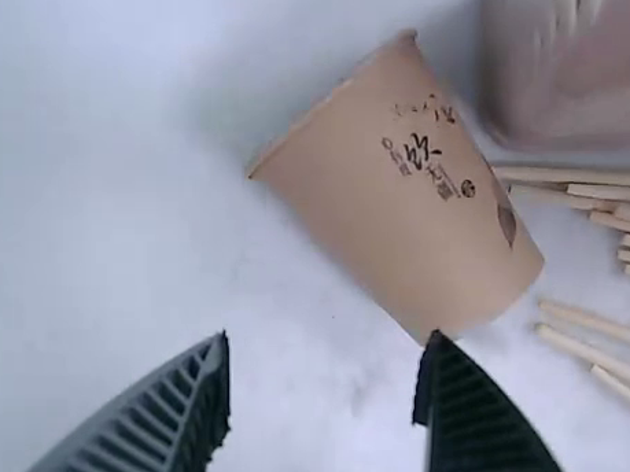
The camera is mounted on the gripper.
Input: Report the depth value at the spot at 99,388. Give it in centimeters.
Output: Approximately 26.1 centimeters.
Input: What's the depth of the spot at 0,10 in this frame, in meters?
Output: Close to 0.255 meters.
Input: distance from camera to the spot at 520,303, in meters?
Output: The depth is 0.242 meters.
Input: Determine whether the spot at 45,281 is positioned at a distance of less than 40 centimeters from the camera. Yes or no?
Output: Yes
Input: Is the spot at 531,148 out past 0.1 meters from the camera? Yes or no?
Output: Yes
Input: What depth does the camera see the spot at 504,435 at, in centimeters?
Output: 10.0 centimeters.
